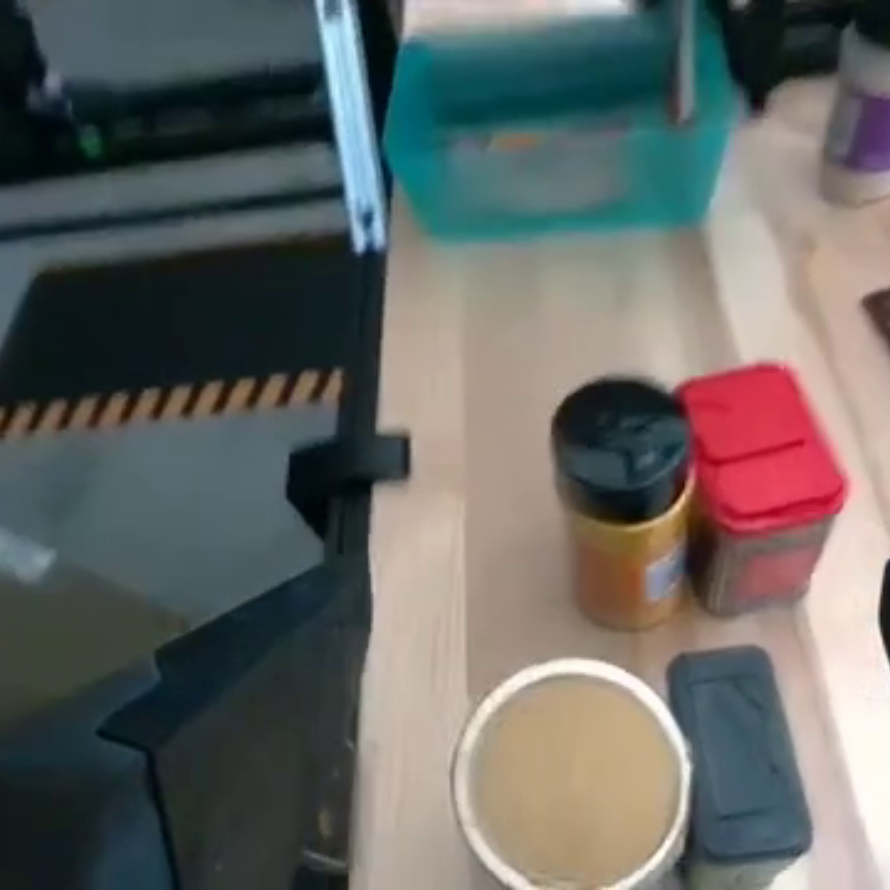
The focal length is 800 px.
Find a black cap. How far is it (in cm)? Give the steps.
Position in the image: (621, 428)
Opposite edges: (620, 379), (620, 522)
Size in pixels = 522 - 379 = 143 px
Actual size ≈ 4.6 cm
Distance = focal length · actual size / size in pixels = 800 · 4.6 / 143 = 25.7 cm
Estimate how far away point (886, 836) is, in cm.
27.7
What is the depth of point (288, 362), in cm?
156.8
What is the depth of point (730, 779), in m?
0.218
